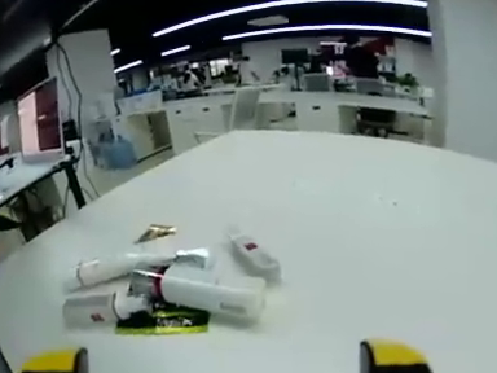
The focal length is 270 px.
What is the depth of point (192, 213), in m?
0.537
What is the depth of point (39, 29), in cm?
37.6
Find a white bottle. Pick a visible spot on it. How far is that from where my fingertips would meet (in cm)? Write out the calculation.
Where the fingertips would meet: at (246, 337), depth ≈ 12.8 cm
White bottle: at (181, 285), depth ≈ 30.5 cm
Forward = object depth − fingertip depth = 30.5 − 12.8 = 17.7 cm
Right of the fingertips ≈ -6.0 cm
Down from the fingertips ≈ 1.3 cm
Straight-line distance = √(forward² + right² + down²) = √(17.7² + (-6.0)² + 1.3²) = 18.7 cm
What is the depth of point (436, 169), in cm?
59.2
